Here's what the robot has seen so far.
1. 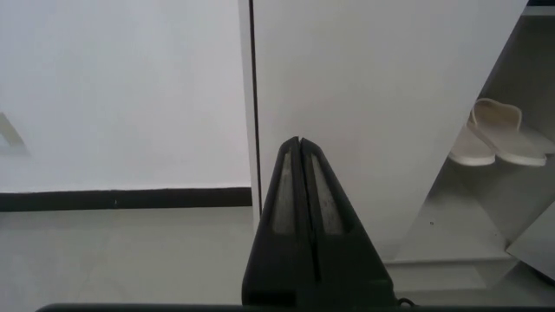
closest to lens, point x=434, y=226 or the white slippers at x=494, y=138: white slippers at x=494, y=138
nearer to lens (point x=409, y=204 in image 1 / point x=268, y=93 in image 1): point x=268, y=93 in image 1
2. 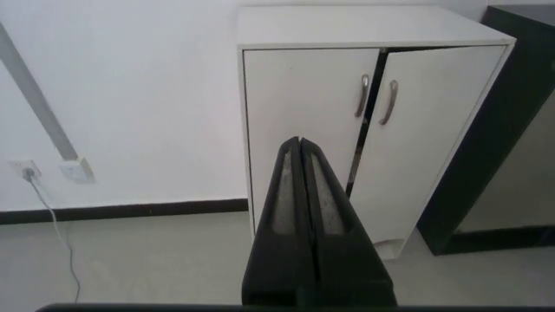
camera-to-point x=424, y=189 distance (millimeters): 731
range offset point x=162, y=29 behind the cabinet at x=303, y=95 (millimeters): 157
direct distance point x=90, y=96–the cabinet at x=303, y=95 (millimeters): 602
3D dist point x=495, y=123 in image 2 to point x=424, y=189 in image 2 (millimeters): 233
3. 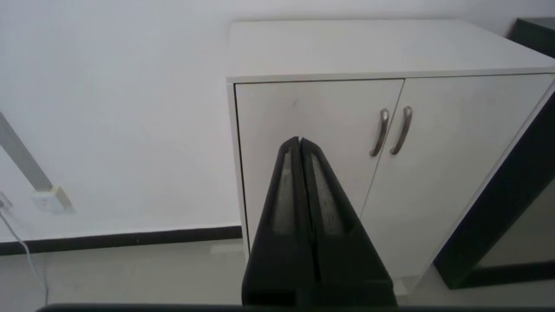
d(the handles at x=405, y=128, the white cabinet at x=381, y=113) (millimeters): 50
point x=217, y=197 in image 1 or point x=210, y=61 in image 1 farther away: point x=217, y=197 in image 1
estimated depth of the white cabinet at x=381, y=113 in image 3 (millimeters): 415
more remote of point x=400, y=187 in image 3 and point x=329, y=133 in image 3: point x=400, y=187 in image 3
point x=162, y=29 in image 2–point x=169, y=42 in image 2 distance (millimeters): 32
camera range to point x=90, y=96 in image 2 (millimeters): 761
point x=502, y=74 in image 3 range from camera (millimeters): 403
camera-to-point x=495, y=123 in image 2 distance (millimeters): 698
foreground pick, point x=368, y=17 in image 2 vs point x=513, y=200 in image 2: point x=368, y=17 in image 2
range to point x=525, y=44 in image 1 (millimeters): 492
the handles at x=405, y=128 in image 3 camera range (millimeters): 432
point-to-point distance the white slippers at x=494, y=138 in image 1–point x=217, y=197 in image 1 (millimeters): 576
